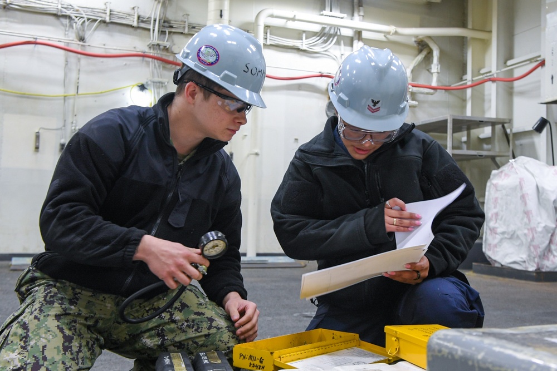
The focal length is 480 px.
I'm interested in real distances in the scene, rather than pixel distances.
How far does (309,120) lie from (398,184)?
4507 mm

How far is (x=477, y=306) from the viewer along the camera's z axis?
56.4 inches

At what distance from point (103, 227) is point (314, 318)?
818 millimetres

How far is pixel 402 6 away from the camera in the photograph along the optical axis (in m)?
6.32

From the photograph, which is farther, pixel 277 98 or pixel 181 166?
pixel 277 98

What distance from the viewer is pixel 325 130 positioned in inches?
62.5

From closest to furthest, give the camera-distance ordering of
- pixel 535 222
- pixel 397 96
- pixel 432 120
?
pixel 397 96 → pixel 535 222 → pixel 432 120

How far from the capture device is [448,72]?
6488mm

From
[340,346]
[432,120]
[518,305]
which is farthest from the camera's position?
[432,120]

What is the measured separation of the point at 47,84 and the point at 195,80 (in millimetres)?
4340

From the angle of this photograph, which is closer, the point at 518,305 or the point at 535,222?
the point at 518,305

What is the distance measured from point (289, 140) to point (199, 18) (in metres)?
1.77

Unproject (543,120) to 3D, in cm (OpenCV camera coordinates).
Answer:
(289, -71, 523)

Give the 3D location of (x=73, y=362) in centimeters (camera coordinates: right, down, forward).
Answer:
(-48, 42, 113)

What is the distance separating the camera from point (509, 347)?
0.39 metres

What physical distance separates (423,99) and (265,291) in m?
3.92

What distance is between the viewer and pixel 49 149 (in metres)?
5.05

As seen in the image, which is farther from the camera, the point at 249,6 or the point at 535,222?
the point at 249,6

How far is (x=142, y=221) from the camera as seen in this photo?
1.36 metres

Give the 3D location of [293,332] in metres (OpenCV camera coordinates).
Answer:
(0.08, 0.76, 2.47)

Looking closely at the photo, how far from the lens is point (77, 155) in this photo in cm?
123

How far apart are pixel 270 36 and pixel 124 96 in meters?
1.84

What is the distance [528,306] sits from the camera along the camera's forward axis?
10.7 feet
